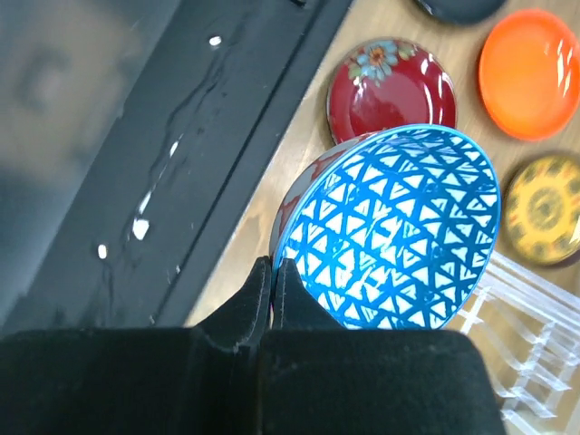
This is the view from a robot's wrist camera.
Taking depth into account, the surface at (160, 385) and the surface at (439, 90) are 450 mm apart.
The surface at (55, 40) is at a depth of 337 mm.
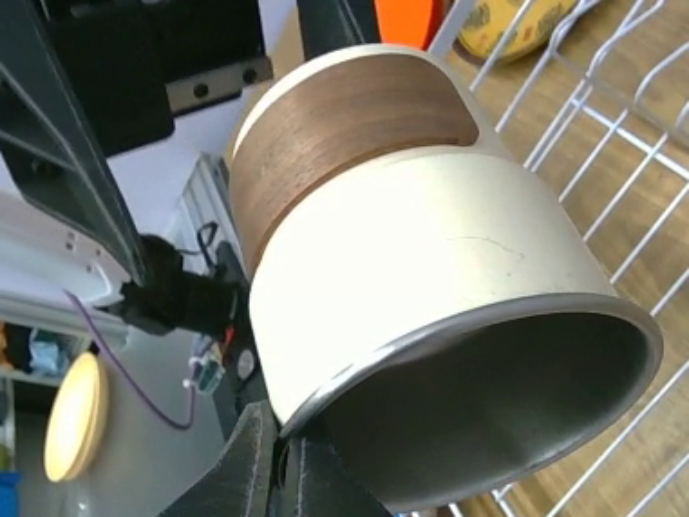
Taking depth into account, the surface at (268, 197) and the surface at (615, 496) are 292 mm apart.
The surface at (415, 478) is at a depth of 168 mm.
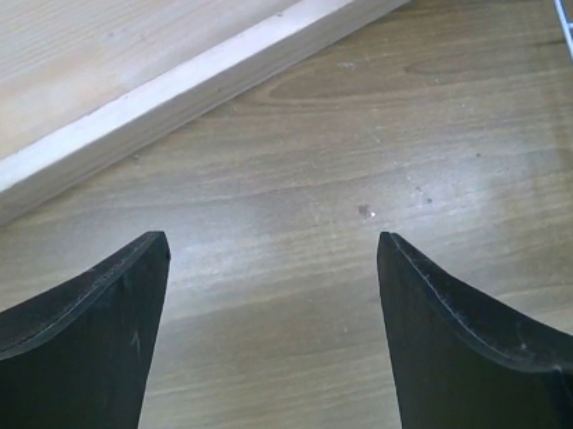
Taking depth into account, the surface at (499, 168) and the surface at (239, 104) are 179 mm apart.
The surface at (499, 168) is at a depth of 361 mm.
